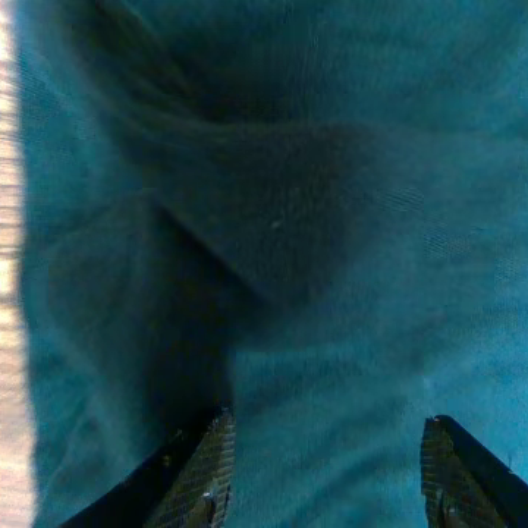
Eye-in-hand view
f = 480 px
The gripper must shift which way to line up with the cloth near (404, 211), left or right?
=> right
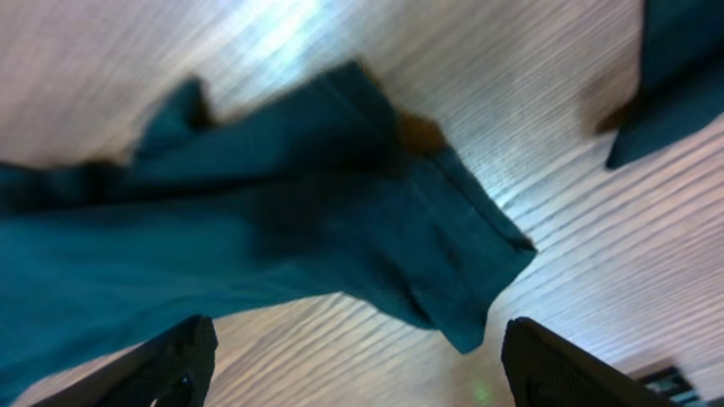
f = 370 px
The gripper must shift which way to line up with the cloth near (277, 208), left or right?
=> left
